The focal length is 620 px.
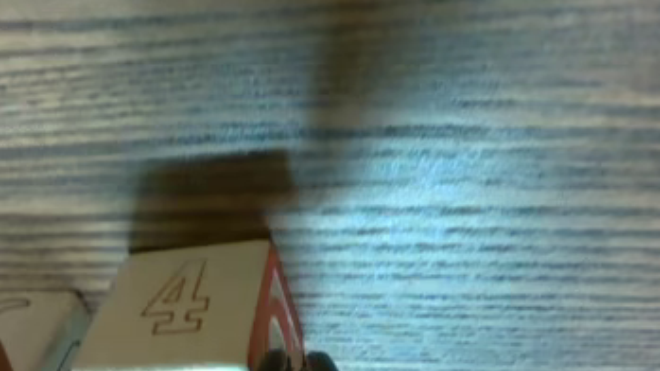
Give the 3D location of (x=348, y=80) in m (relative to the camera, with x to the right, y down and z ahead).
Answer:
(0.003, -0.017, 0.097)

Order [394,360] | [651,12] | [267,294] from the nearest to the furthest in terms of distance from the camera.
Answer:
[651,12], [267,294], [394,360]

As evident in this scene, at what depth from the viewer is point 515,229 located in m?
0.112

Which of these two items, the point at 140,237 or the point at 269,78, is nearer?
the point at 269,78

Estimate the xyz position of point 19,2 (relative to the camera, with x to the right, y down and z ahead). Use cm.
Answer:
(-4.9, -2.9, 9.3)

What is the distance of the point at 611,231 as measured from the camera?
0.111m

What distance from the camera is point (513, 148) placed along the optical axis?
10.3cm

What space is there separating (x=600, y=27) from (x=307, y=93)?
45 mm

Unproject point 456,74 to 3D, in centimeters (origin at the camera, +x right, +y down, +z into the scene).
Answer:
(1.9, -1.7, 9.6)

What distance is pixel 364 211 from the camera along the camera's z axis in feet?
0.366

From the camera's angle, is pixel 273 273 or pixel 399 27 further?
pixel 273 273

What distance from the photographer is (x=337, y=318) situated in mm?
127

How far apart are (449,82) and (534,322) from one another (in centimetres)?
5.6

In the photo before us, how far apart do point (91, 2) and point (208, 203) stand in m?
0.040

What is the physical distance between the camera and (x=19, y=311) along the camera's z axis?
0.123m

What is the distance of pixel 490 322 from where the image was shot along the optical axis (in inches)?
4.93

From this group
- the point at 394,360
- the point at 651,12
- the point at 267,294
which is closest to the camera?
the point at 651,12

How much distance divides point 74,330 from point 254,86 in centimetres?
6.7

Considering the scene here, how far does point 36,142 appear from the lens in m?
0.107

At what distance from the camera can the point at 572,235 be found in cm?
11.2

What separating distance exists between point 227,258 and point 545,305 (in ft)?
0.202

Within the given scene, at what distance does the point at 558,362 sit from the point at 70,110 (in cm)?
10.8
